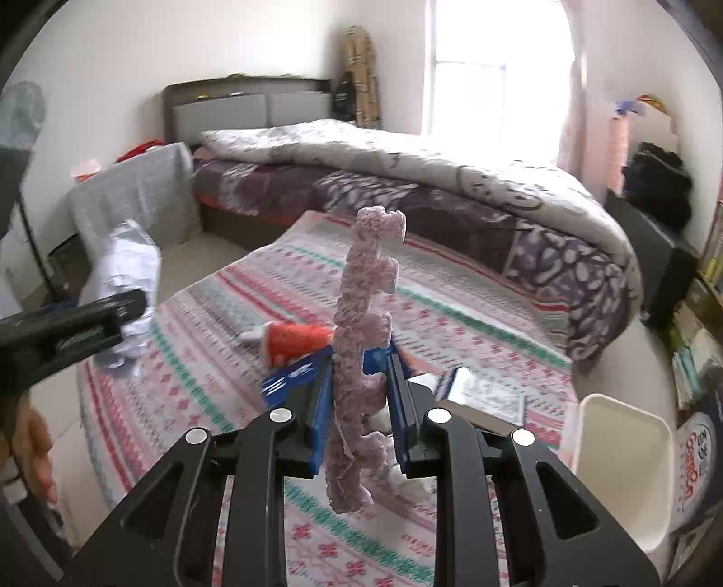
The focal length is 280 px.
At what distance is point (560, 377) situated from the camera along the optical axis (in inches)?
11.59

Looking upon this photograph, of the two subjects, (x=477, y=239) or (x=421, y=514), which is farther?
(x=477, y=239)

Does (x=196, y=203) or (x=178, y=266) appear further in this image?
(x=196, y=203)

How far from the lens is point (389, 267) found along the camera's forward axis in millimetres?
131

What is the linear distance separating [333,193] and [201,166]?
3.016 feet

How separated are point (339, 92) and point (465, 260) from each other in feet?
7.744

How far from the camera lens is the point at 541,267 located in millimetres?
451

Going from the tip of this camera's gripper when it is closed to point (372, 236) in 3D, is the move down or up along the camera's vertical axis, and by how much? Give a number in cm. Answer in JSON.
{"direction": "up", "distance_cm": 6.6}

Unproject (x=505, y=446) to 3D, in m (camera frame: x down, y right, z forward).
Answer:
(0.044, 0.042, 0.064)

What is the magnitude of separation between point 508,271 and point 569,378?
0.842ft

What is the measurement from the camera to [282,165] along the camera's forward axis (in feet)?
2.938

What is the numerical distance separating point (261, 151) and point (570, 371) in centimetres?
119.9

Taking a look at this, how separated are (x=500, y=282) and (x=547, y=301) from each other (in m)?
0.104

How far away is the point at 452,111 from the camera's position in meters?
2.108

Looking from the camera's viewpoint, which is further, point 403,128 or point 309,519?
point 403,128

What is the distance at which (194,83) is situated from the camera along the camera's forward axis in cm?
113.9

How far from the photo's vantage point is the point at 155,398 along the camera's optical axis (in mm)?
262

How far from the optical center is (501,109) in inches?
71.68

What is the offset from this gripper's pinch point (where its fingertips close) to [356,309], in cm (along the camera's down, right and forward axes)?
(-3.0, -0.3, -0.5)

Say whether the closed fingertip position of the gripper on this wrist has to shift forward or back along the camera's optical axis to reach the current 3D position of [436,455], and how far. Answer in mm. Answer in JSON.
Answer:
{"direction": "back", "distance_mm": 64}

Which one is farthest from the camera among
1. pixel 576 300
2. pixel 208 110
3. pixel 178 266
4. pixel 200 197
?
pixel 208 110

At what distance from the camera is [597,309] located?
0.378m

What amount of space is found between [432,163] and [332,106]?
6.784 ft

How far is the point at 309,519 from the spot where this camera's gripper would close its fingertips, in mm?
173

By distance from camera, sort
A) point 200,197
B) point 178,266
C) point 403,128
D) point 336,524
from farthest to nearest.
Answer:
point 403,128 > point 200,197 > point 178,266 > point 336,524

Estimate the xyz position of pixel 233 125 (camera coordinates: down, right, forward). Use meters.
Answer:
(-1.134, -0.854, 1.463)

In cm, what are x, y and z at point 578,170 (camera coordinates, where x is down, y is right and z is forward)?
(-102.2, 177.0, 159.2)
